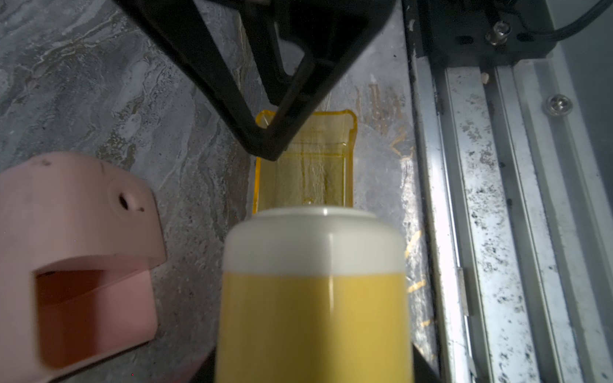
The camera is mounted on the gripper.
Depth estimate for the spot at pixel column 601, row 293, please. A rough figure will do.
It's 11cm away.
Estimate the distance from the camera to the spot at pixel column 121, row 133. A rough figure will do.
About 16cm.
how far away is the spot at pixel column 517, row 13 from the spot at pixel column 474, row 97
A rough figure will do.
~5cm
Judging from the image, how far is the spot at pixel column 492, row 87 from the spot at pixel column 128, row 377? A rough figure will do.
Around 24cm.
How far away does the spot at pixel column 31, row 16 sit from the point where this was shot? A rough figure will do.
Maybe 19cm.
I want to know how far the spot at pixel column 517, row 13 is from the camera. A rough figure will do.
About 14cm.
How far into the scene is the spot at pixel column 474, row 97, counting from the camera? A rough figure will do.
About 14cm.
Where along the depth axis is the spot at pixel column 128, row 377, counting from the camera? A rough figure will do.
It's about 12cm away.
